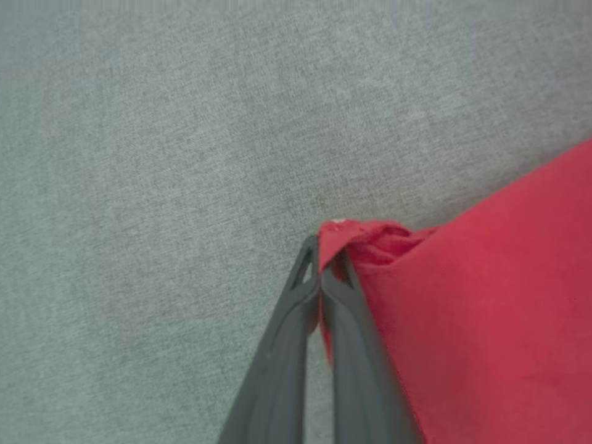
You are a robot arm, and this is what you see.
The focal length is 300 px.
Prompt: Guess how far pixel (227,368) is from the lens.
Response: about 4.7 in

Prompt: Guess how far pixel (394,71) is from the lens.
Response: about 5.0 in

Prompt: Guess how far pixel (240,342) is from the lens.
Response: about 4.8 in

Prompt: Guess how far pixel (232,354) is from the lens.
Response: about 4.8 in

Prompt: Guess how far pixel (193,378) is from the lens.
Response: about 4.8 in

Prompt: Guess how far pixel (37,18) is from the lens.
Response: about 7.4 in

